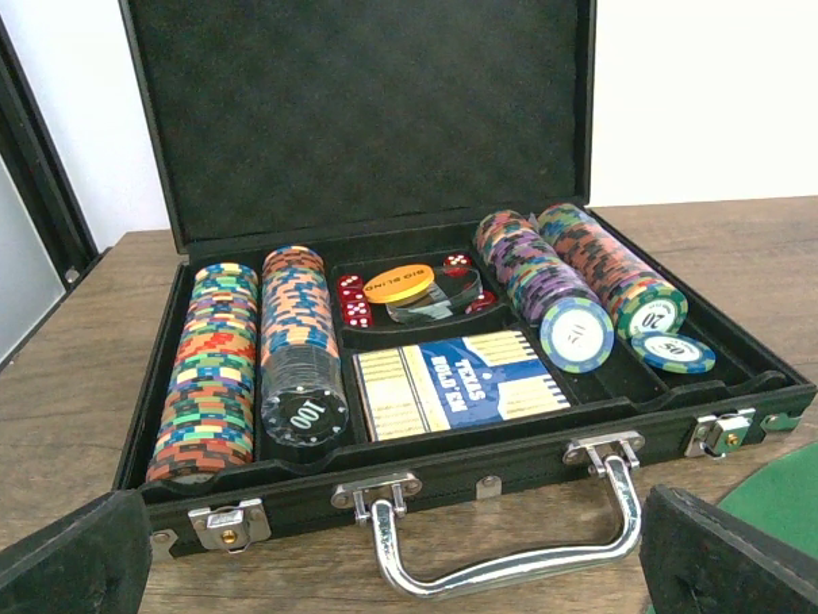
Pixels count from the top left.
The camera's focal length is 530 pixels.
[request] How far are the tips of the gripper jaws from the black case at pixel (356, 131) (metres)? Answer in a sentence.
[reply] The distance separating the black case at pixel (356, 131) from the fingertips is 0.309 m.
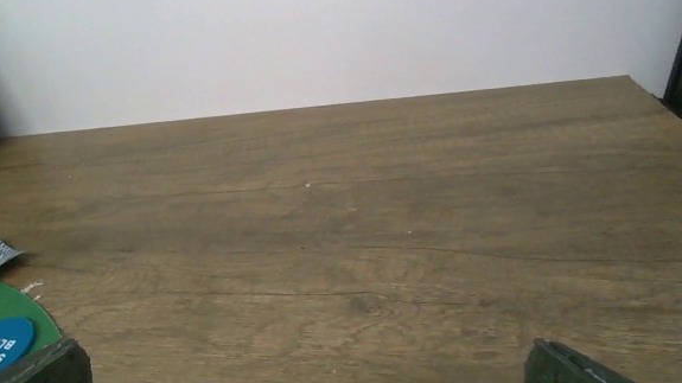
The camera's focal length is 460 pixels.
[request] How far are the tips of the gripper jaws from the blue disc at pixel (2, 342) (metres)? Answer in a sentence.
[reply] The distance separating the blue disc at pixel (2, 342) from the fingertips is 0.267 m.
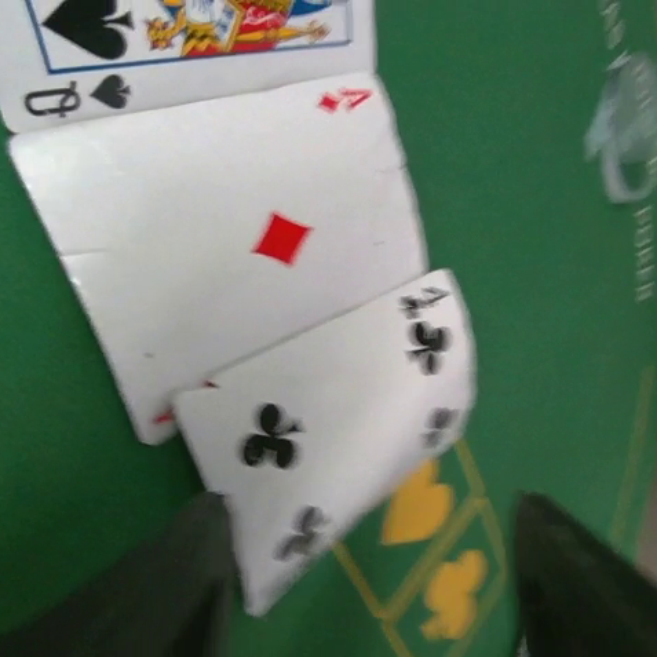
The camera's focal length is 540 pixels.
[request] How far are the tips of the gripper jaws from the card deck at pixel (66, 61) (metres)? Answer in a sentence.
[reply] The distance separating the card deck at pixel (66, 61) from the fingertips is 0.094 m.
